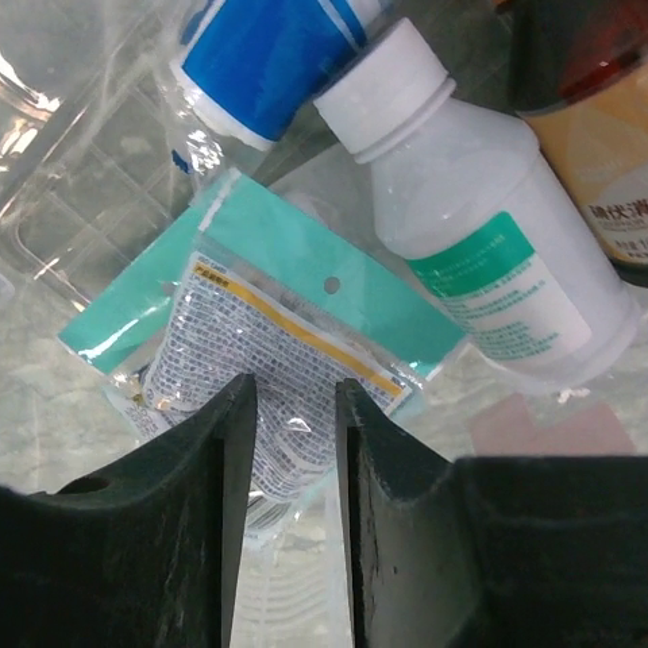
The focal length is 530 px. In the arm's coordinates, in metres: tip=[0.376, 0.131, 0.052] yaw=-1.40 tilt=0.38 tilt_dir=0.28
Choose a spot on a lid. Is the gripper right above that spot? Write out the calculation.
Lid: at (401, 73)
Where the gripper would land: (307, 366)
Offset right in the image: about 0.022 m
Offset up in the image: about 0.078 m
Image right, in the arm's axes = (cos(yaw), sin(yaw)) = (cos(-1.40), sin(-1.40)) = (0.170, -0.985)
Image up, in the arm's axes = (-sin(yaw), cos(yaw)) = (0.985, 0.170)
Move = offset right * image right + offset up * image up = 0.022 * (0.170, -0.985) + 0.078 * (0.985, 0.170) = (0.081, -0.008) m
New position = tip + move = (0.376, 0.131) + (0.081, -0.008) = (0.457, 0.123) m
Length of the move = sqrt(0.081^2 + (-0.008)^2) = 0.081 m
Lined up (within 0.02 m)? 0.081 >= 0.02, so no
